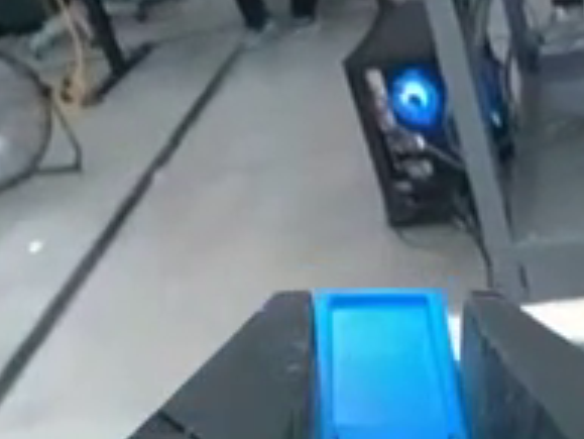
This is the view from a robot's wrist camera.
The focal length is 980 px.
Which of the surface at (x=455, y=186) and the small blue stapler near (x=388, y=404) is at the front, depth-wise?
the small blue stapler near (x=388, y=404)

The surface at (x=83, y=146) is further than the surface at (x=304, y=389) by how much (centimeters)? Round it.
around 381 cm

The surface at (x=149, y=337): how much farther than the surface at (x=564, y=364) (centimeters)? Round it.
around 238 cm

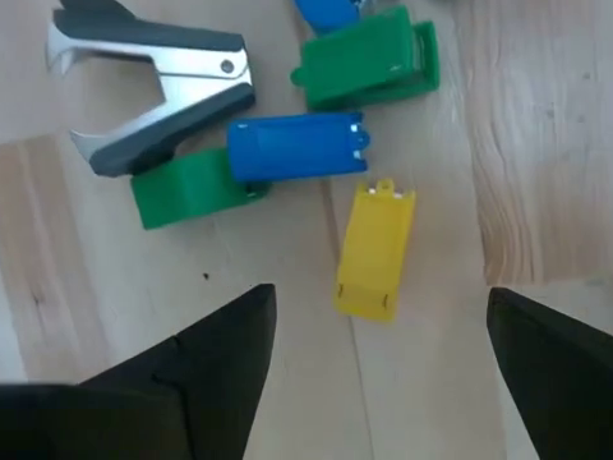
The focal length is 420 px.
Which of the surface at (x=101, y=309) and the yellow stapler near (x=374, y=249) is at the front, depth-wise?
the yellow stapler near (x=374, y=249)

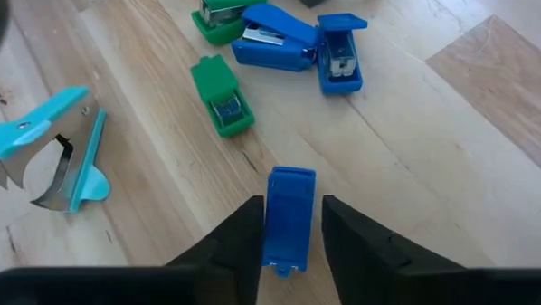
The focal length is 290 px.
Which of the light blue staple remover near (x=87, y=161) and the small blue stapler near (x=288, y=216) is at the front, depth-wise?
the small blue stapler

